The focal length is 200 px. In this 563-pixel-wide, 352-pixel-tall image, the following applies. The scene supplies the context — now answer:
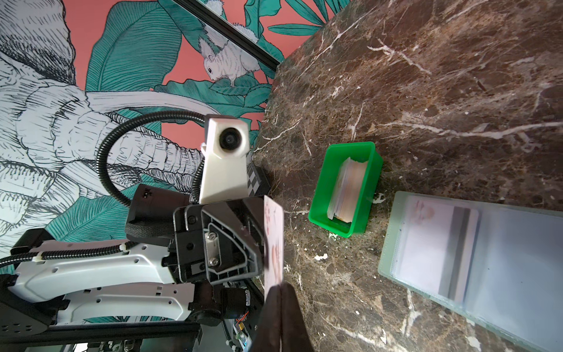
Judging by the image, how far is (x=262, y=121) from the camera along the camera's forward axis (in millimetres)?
782

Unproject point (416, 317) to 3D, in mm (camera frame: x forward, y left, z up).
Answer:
(218, -152, -139)

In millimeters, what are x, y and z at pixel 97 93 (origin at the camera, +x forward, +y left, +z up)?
(573, 527, 243)

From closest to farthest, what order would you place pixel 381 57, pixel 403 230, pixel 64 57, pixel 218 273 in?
1. pixel 218 273
2. pixel 403 230
3. pixel 381 57
4. pixel 64 57

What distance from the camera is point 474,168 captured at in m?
0.212

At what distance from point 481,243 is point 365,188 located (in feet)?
0.403

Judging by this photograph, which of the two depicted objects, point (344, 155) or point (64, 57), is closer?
point (344, 155)

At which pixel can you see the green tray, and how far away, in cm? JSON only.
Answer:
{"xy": [322, 195], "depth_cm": 35.2}

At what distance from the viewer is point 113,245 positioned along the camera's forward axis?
0.282 meters

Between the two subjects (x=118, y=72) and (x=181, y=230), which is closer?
(x=181, y=230)

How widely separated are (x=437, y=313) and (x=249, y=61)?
891 millimetres

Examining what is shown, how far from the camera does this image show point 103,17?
571 mm

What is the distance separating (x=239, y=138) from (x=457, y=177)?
0.802 ft

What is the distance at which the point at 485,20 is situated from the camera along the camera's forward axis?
0.793ft

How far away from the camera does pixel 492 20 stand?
0.771 ft

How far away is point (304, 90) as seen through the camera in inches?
22.31

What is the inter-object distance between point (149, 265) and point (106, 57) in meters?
0.638

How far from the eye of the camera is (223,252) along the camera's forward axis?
0.555 feet
